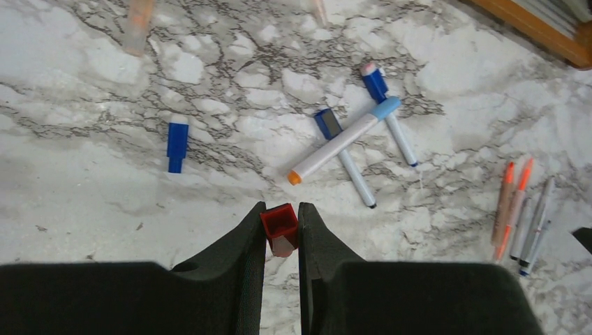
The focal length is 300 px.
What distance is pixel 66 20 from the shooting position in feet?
0.601

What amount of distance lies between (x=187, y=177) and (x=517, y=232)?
0.417 meters

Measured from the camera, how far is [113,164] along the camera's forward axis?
20.2 centimetres

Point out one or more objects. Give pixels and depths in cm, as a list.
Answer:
- small red pen cap (280, 225): 12.3 cm
- blue cap (176, 144): 20.5 cm

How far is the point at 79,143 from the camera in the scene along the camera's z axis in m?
0.193

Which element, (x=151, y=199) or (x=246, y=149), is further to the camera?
(x=246, y=149)

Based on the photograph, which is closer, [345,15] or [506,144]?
[345,15]

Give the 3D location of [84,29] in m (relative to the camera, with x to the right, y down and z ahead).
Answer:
(-0.134, -0.089, 0.187)

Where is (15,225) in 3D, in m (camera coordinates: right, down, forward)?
(-0.175, 0.033, 0.184)

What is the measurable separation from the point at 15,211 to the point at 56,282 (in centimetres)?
21.1

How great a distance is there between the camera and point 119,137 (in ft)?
0.661

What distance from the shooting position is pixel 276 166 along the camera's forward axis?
0.249 metres

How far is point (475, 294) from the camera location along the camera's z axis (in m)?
0.032

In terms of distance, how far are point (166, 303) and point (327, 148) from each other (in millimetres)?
216

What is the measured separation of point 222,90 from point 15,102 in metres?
0.123

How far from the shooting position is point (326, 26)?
25.2 centimetres

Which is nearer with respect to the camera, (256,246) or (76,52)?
(256,246)

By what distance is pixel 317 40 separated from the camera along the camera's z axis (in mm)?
251
